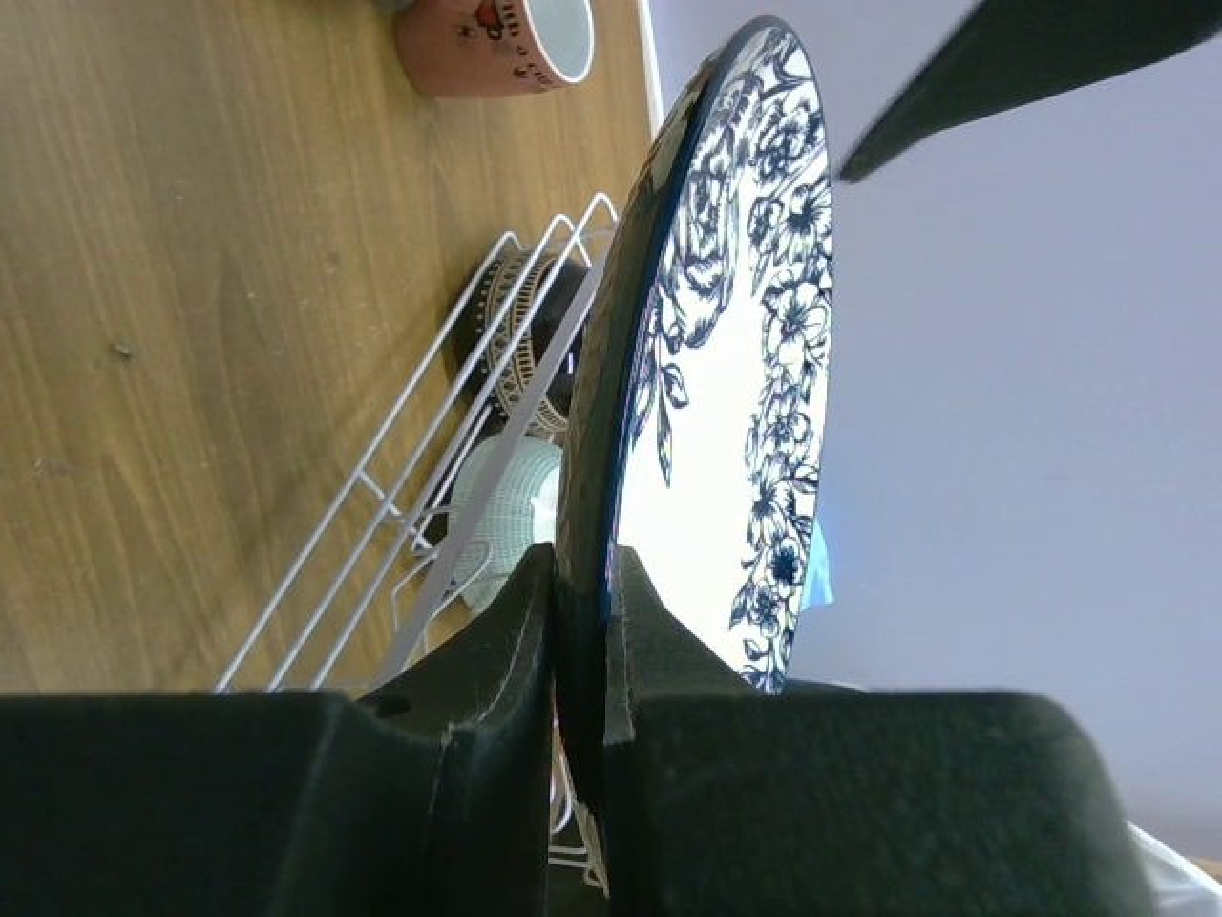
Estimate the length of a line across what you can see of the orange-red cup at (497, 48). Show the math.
Real span ~ 10.1 cm
Endpoints: (398, 48), (592, 48)
Span in the image = 592 - 398 = 194 px
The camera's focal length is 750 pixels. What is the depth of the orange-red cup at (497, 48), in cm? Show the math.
Distance from the camera = focal length * real span / span in the image = 750 * 10.1 / 194 = 39.0 cm
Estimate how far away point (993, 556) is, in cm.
67.9
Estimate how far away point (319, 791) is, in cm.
3.1
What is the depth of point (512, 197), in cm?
48.3
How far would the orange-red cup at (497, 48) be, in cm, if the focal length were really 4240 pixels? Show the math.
Distance from the camera = focal length * real span / span in the image = 4240 * 10.1 / 194 = 220.7 cm
